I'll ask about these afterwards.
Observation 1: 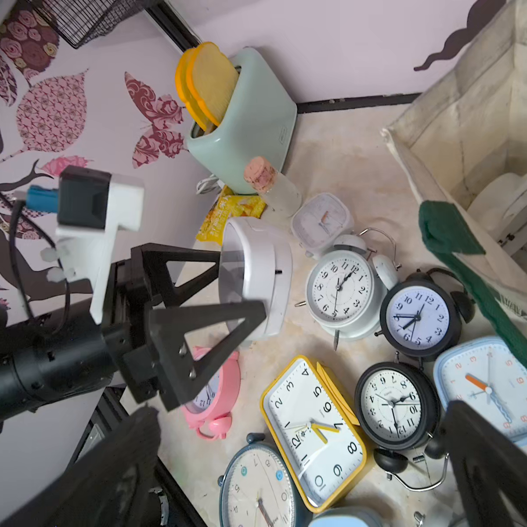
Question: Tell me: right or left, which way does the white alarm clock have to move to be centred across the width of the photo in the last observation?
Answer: Left.

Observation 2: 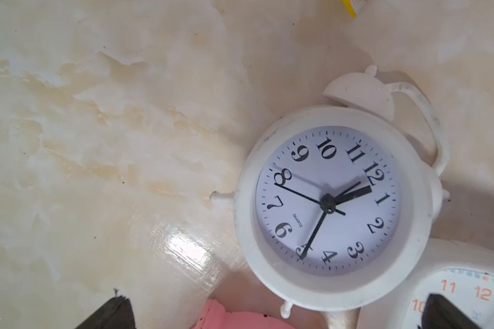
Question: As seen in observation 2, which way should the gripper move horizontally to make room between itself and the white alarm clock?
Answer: Left.

